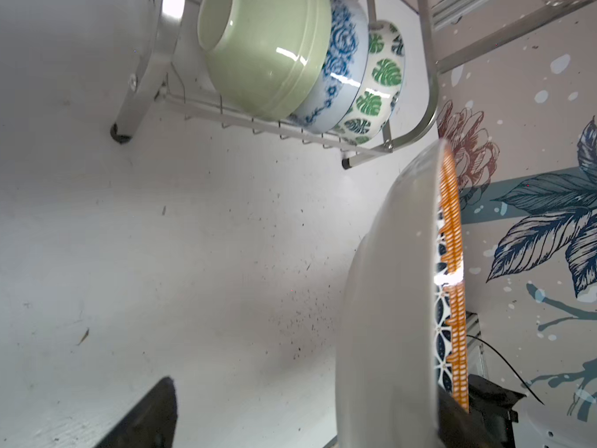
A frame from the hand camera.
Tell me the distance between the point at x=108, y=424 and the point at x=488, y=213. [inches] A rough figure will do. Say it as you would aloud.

Thirty-two inches

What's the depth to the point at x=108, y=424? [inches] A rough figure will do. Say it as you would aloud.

Nine inches

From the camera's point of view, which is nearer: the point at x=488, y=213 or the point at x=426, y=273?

The point at x=426, y=273

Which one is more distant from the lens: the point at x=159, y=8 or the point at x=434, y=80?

The point at x=434, y=80

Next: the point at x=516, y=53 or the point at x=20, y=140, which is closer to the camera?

The point at x=20, y=140

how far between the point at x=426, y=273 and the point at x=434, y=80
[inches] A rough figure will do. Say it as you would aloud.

Fourteen inches

